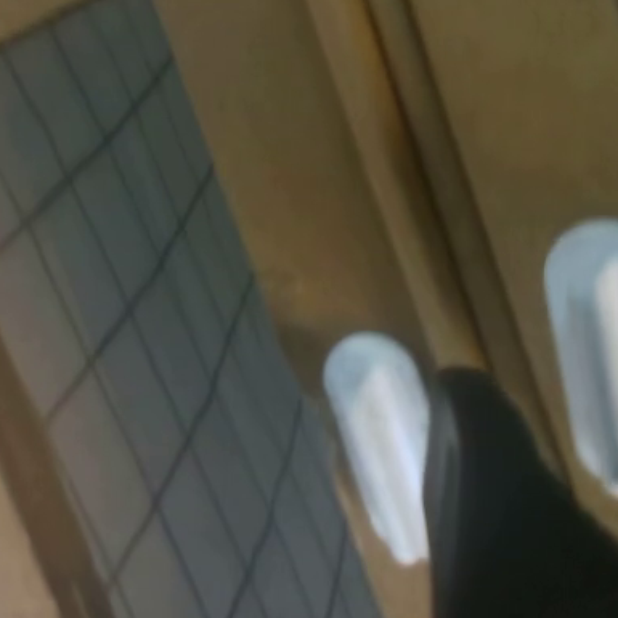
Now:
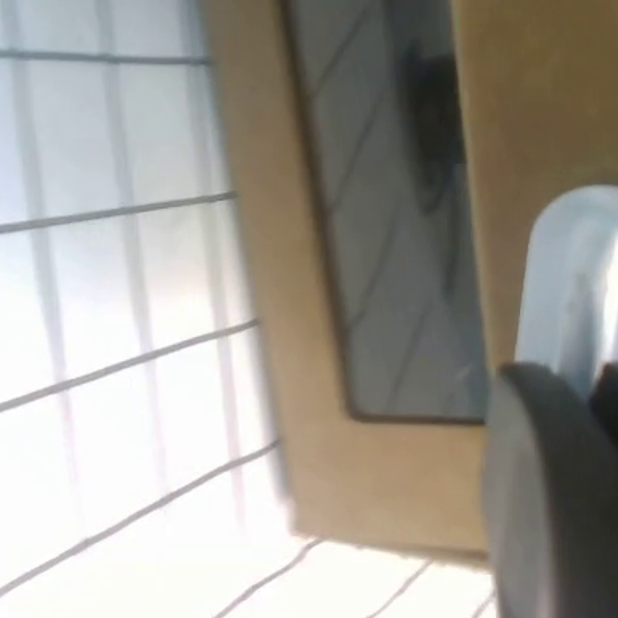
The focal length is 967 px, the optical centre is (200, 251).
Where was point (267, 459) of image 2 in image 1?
out of view
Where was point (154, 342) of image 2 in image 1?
out of view
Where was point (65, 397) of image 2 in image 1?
out of view
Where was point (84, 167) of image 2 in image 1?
out of view
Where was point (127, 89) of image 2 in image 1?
out of view
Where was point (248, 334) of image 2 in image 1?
out of view
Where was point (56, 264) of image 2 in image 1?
out of view
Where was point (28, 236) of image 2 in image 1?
out of view
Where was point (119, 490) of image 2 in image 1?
out of view
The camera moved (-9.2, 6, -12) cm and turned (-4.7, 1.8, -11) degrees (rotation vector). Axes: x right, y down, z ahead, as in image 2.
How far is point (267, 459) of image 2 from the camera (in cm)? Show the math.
In image 1: out of view, so can't triangulate
Depth: about 36.9 cm
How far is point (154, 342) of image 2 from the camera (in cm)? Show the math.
In image 1: out of view, so can't triangulate
Depth: about 32.2 cm
